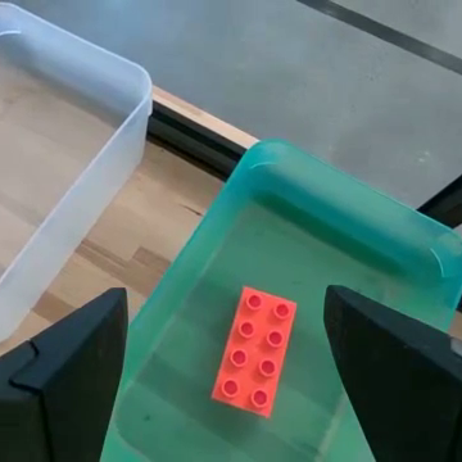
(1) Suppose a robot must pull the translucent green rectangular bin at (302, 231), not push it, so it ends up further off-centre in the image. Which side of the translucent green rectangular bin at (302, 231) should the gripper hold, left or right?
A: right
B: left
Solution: A: right
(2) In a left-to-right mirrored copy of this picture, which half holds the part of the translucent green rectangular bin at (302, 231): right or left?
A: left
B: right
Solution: A: left
